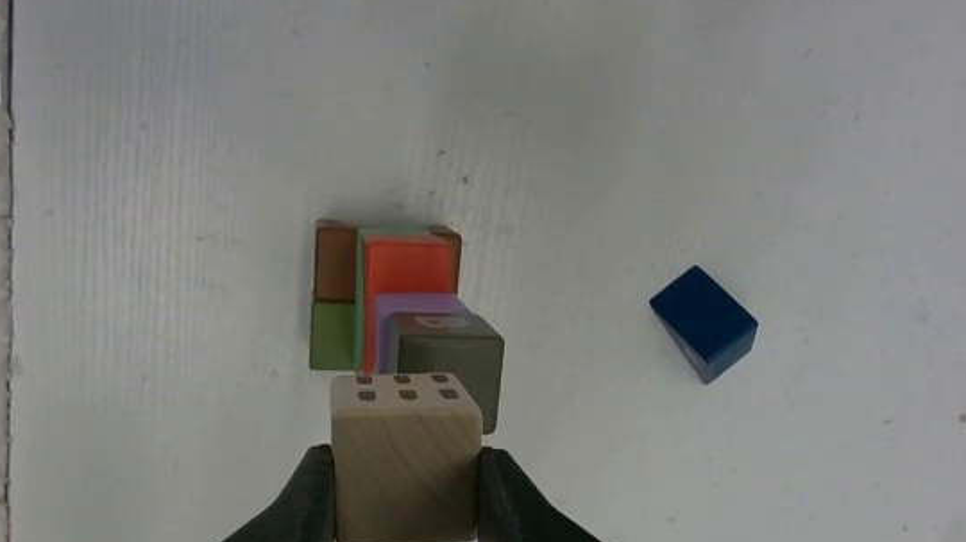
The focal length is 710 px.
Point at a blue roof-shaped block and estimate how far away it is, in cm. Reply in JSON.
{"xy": [703, 321], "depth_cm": 32.7}
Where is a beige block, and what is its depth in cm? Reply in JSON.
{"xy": [406, 460], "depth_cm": 14.2}
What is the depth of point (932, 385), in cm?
37.7
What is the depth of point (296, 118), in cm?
29.3
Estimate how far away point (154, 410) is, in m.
0.32
